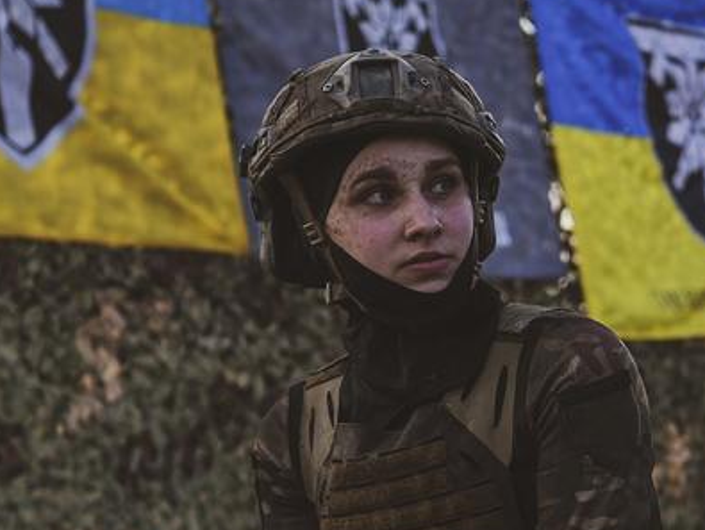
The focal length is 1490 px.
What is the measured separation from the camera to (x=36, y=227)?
4951 mm

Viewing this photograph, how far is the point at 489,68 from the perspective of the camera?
6.81 metres

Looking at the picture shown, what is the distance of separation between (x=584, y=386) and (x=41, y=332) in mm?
3346

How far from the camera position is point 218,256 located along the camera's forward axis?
5.70m

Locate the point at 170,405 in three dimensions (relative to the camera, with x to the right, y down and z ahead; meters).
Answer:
(-0.66, 0.51, 5.43)

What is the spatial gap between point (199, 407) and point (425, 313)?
3417mm

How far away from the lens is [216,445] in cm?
556

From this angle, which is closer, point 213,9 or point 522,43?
point 213,9

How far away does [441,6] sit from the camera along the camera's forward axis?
21.9ft

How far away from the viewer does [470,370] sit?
217 centimetres

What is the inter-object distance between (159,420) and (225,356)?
44 cm

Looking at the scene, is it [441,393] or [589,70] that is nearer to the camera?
[441,393]

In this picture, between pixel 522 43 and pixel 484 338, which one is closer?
pixel 484 338

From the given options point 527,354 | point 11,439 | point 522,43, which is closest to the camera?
point 527,354

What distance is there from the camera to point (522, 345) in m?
2.15

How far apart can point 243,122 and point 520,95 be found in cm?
177

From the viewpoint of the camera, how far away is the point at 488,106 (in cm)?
668

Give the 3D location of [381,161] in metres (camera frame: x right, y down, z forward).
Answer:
(0.04, -0.15, 2.22)

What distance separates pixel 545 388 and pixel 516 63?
5.03 m

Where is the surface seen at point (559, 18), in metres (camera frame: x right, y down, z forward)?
(1.00, -1.18, 7.25)

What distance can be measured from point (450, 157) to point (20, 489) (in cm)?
305

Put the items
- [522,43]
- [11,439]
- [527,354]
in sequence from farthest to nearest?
[522,43] > [11,439] > [527,354]

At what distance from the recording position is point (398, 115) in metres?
2.19
